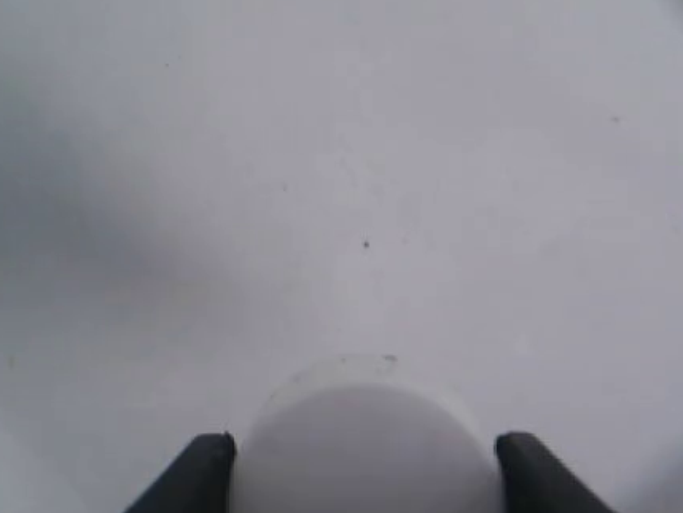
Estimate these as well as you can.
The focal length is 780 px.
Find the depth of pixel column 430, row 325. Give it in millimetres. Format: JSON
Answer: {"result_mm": 169}
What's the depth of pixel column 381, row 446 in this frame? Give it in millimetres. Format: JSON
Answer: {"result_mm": 100}
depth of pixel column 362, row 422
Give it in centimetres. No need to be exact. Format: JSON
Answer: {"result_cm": 10}
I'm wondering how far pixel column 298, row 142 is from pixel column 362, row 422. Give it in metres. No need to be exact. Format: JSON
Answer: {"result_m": 0.08}
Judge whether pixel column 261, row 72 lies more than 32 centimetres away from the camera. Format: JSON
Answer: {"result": false}
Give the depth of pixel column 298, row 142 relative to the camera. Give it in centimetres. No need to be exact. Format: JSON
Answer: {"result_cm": 17}
